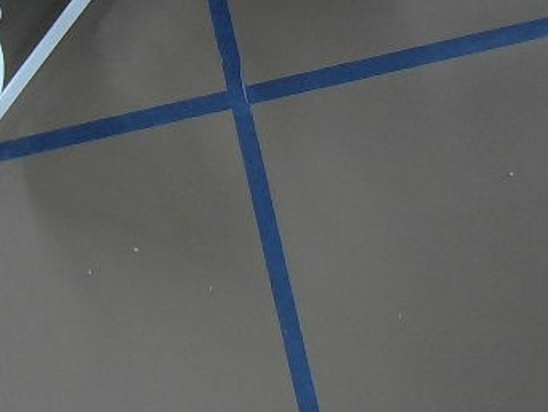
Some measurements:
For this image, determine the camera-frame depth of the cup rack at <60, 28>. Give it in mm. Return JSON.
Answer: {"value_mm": 385}
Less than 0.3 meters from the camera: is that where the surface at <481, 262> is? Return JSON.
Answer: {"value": false}
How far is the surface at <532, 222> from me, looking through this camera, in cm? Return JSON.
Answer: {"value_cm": 37.9}
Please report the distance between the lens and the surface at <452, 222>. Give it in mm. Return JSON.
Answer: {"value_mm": 379}
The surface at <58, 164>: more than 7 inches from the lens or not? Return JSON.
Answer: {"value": true}
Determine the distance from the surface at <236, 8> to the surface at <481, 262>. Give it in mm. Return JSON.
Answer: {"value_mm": 181}
